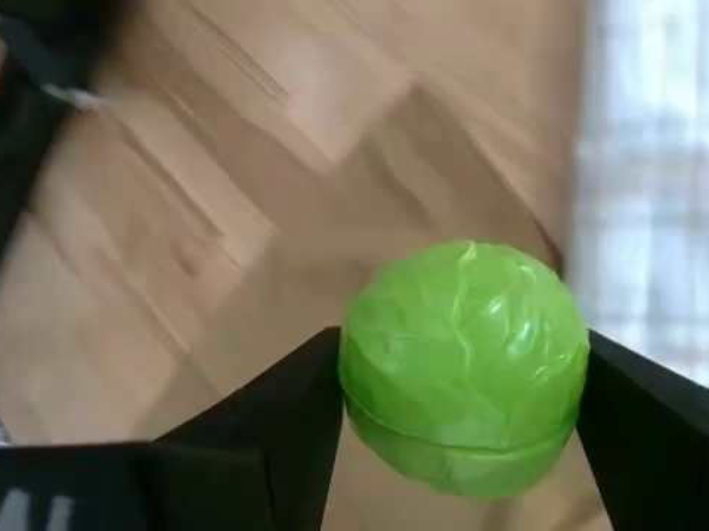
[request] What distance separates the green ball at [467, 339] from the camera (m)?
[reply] 0.082
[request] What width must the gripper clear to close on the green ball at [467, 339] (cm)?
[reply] 4.6
